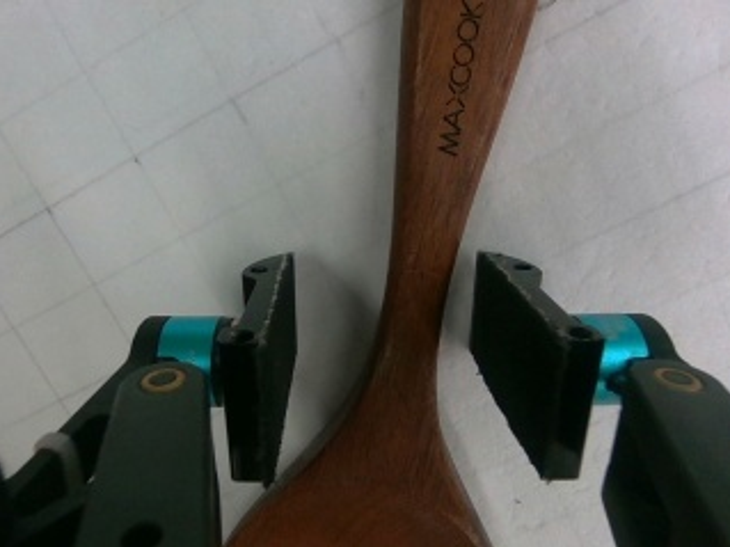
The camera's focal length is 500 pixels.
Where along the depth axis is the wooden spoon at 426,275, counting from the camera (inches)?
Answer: 3.4
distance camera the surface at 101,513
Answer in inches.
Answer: 1.7
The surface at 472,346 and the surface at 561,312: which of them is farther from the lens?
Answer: surface at 472,346
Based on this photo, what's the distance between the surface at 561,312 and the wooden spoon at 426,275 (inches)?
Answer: 0.9
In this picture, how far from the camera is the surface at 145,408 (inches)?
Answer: 2.2
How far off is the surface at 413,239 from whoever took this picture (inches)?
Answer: 3.4
